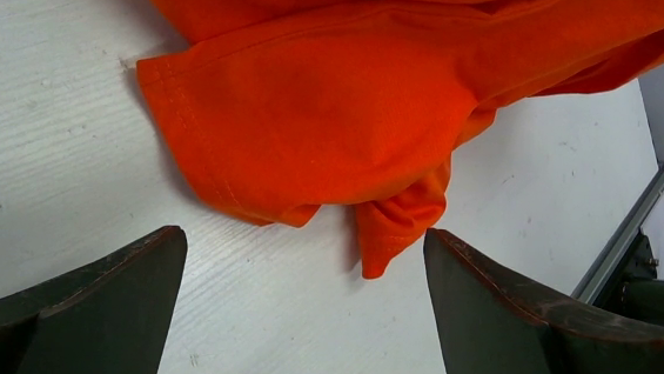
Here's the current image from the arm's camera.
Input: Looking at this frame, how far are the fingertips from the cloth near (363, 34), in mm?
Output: About 131 millimeters.
